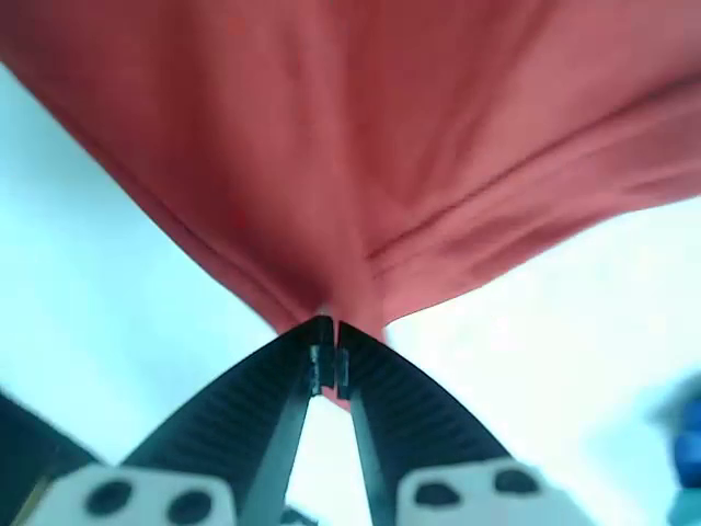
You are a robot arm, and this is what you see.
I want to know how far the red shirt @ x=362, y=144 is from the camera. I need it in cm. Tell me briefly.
The red shirt @ x=362, y=144 is at a depth of 14.6 cm.

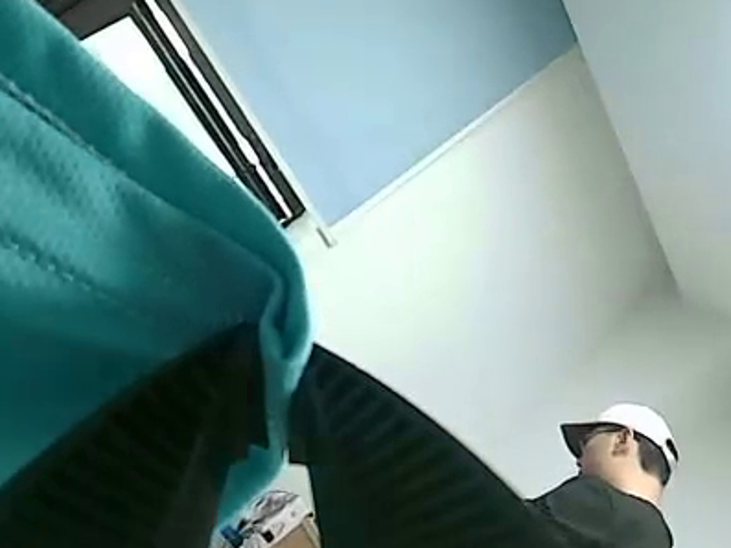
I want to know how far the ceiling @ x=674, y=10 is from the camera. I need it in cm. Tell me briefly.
The ceiling @ x=674, y=10 is at a depth of 259.3 cm.

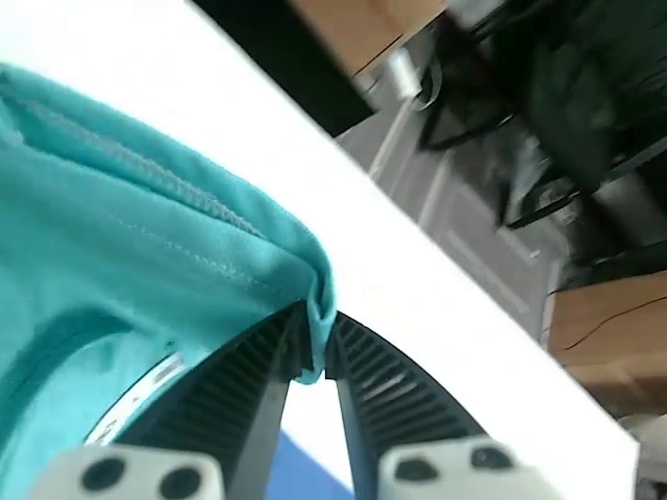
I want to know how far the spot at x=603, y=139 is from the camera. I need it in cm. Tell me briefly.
The spot at x=603, y=139 is at a depth of 156.9 cm.

